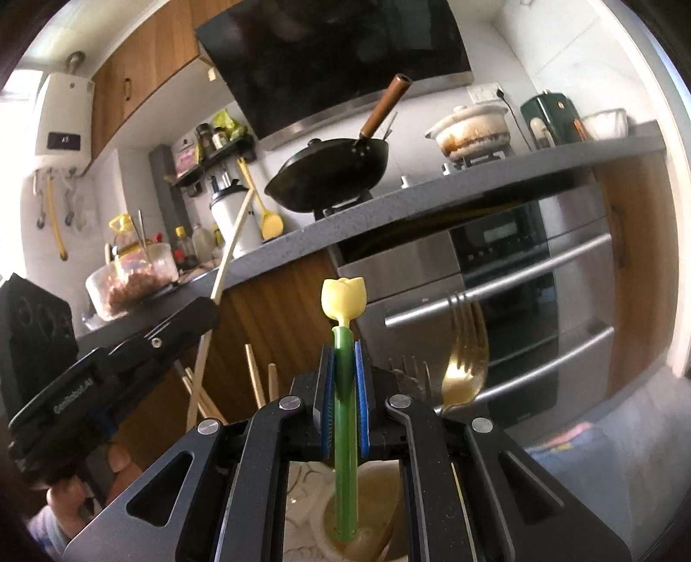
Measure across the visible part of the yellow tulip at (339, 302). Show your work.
True size ≈ 2.5 cm
Edges: (321, 303), (366, 301)
Size in pixels = √((366 − 321)² + (303 − 301)²) = 45 px
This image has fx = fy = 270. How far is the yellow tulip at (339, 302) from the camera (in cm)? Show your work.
Depth = focal length × true size ÷ size in pixels = 270 × 2.5 ÷ 45 = 15.0 cm
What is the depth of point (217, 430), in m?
0.07
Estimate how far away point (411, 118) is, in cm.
86.4
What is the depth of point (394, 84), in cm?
35.8
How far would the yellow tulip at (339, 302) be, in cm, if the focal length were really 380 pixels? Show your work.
Depth = focal length × true size ÷ size in pixels = 380 × 2.5 ÷ 45 = 21.1 cm
